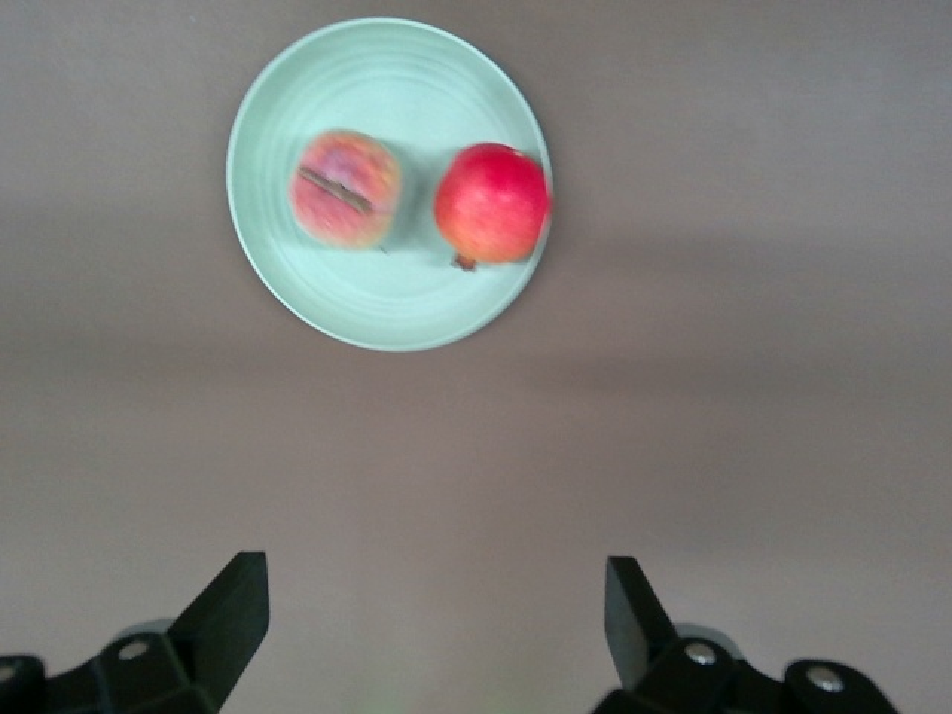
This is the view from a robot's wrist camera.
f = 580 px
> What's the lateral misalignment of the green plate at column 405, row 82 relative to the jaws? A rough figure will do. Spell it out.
left: four centimetres
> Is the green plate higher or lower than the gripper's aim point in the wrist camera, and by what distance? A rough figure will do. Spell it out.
up: twenty-two centimetres
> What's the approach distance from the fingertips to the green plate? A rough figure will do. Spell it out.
twenty-six centimetres
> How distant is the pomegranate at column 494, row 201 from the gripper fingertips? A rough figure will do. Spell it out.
twenty-six centimetres
